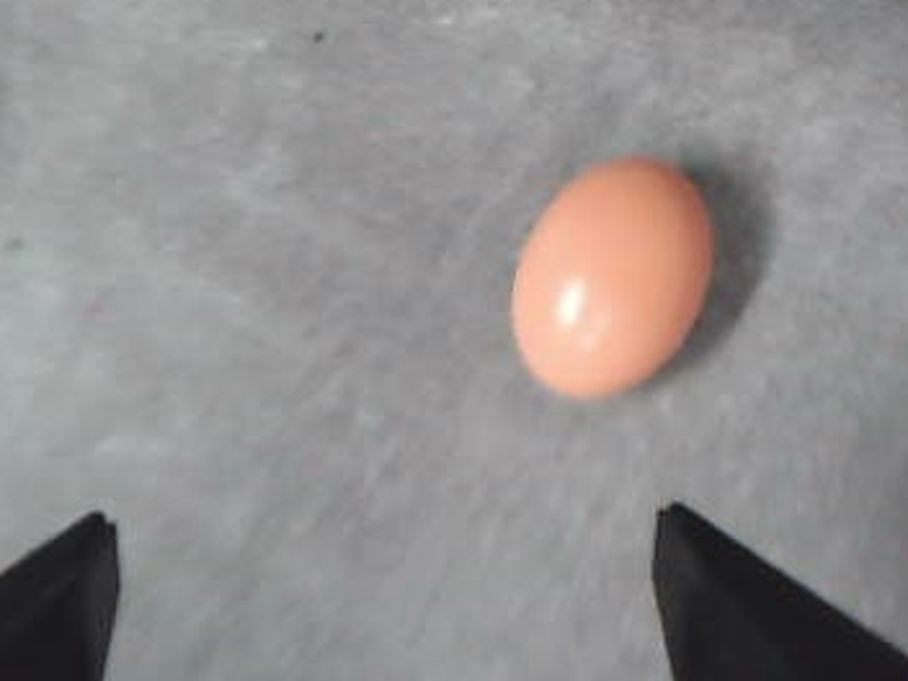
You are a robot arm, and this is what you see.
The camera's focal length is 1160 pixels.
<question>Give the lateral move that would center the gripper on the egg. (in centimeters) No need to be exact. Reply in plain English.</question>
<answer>5 cm right or so.</answer>
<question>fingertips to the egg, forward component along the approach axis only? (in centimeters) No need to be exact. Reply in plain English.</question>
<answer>14 cm ahead.</answer>
